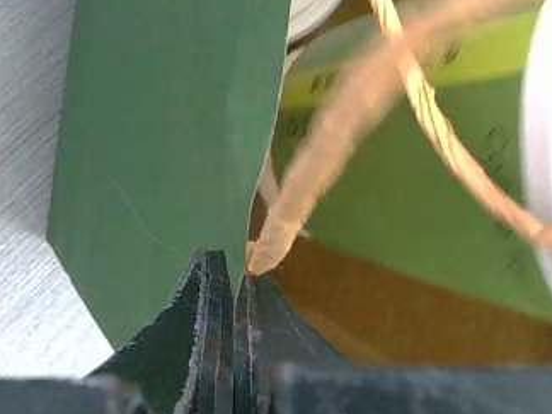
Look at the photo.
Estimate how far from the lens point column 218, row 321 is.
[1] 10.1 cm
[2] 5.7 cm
[1] 10.1 cm
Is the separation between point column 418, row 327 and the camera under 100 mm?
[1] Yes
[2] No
[2] No
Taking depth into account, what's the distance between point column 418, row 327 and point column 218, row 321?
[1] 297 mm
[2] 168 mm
[2] 168 mm
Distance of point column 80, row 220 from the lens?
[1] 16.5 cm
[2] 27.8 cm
[2] 27.8 cm
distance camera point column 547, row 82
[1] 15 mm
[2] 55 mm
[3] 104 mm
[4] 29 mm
[3] 104 mm
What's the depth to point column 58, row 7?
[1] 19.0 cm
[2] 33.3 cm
[2] 33.3 cm
